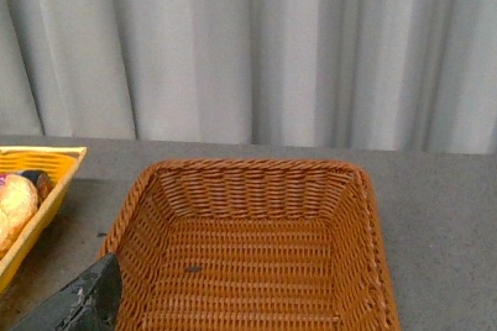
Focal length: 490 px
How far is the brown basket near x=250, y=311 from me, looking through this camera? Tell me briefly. 430 millimeters or so.
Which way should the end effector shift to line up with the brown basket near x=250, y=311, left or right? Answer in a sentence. The answer is left.
